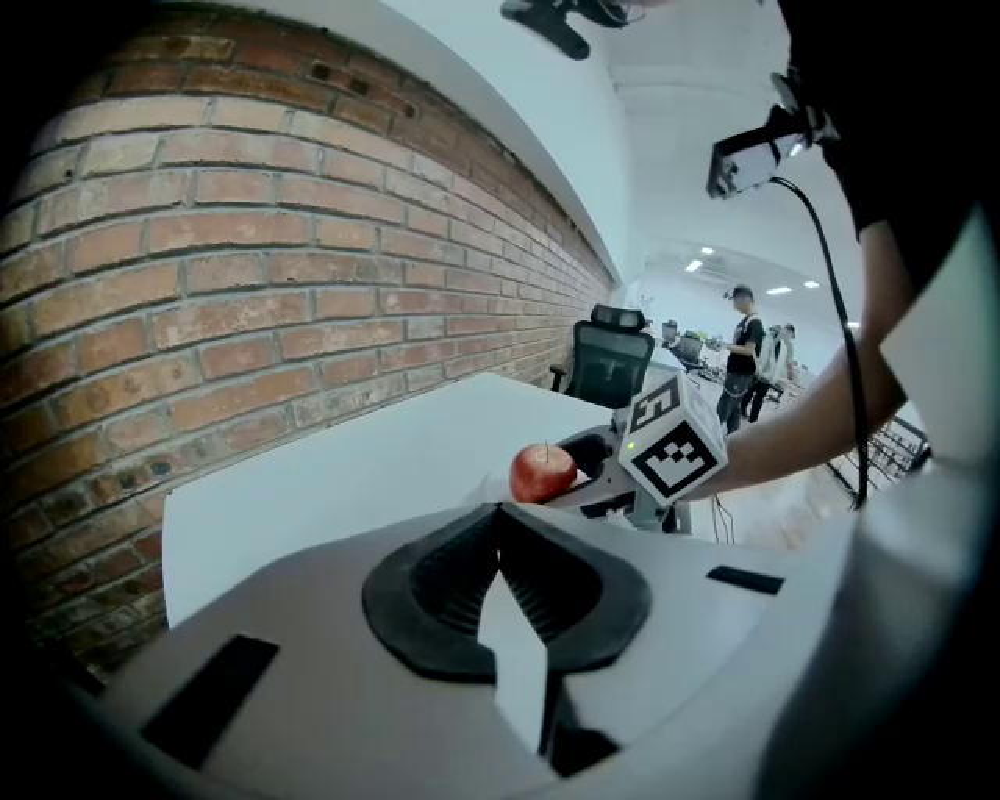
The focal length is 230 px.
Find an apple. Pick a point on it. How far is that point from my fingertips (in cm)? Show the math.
Where the fingertips would meet: pixel (515, 506), depth ≈ 11.0 cm
Apple: pixel (542, 471), depth ≈ 23.6 cm
Forward = object depth - fingertip depth = 23.6 - 11.0 = 12.6 cm
Right of the fingertips ≈ 3.7 cm
Down from the fingertips ≈ 2.2 cm
Total distance = √(forward² + right² + down²) = √(12.6² + 3.7² + 2.2²) = 13.3 cm
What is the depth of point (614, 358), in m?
1.385
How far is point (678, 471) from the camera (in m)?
0.152
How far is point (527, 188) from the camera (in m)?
0.659
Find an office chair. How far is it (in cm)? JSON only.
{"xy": [613, 358], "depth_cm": 138.7}
